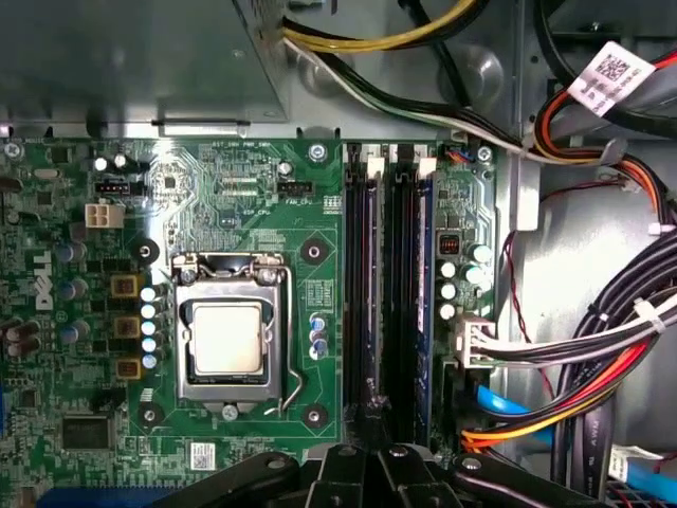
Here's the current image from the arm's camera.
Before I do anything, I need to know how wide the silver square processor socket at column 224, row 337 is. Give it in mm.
About 30 mm.
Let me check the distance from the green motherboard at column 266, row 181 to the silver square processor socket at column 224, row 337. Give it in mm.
About 70 mm.
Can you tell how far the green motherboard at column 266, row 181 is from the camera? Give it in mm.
About 184 mm.
